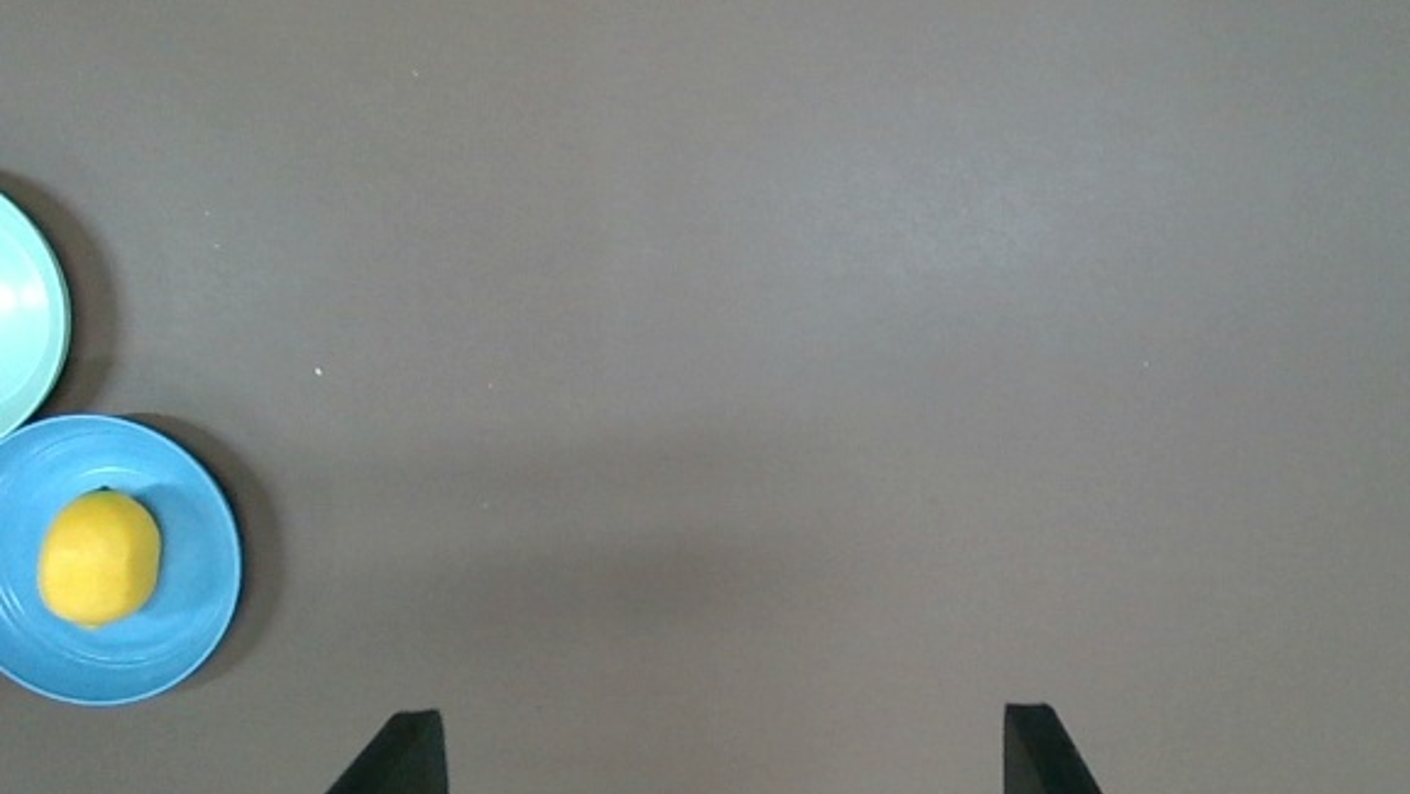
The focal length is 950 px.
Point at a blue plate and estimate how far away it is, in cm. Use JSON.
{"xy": [57, 460], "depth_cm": 62.8}
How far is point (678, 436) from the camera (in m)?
0.64
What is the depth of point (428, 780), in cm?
14.3
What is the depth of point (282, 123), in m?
0.62
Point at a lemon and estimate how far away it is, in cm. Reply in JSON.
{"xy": [101, 553], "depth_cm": 59.0}
